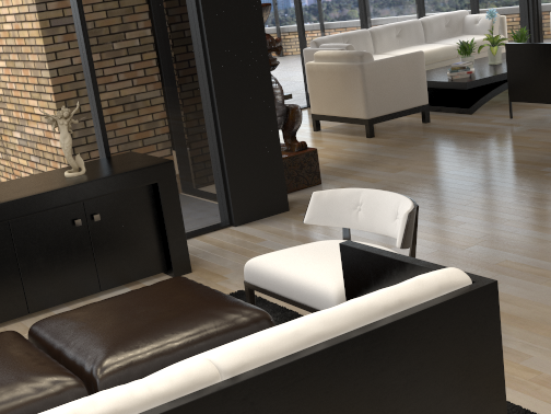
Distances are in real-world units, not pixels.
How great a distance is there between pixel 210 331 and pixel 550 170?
14.4 feet

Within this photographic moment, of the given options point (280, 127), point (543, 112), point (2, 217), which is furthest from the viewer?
point (543, 112)

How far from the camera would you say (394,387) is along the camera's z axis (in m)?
2.96

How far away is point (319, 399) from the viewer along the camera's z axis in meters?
2.80

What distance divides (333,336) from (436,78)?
820 cm

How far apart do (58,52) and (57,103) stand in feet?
1.09

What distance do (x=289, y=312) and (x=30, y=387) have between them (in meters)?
1.91

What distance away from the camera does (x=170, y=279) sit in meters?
4.55

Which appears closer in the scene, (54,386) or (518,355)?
(54,386)

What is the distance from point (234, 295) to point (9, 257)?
132 cm

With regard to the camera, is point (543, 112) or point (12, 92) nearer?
point (12, 92)

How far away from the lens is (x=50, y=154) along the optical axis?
252 inches

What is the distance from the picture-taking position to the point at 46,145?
20.9 feet

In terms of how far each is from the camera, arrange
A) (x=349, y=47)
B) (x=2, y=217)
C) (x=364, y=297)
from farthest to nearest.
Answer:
1. (x=349, y=47)
2. (x=2, y=217)
3. (x=364, y=297)

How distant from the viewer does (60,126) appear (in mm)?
5862

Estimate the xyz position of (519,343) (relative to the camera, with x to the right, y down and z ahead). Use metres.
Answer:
(1.13, 0.63, 4.44)

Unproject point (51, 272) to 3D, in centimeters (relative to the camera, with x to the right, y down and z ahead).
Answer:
(-133, 39, 576)

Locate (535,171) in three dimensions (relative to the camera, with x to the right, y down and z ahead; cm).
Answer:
(202, -27, 752)

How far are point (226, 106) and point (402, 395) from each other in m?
4.24

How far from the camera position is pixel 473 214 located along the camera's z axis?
260 inches

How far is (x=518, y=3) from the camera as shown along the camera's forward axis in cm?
1402

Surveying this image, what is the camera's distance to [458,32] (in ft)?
42.5

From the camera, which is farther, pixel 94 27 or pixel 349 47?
pixel 349 47
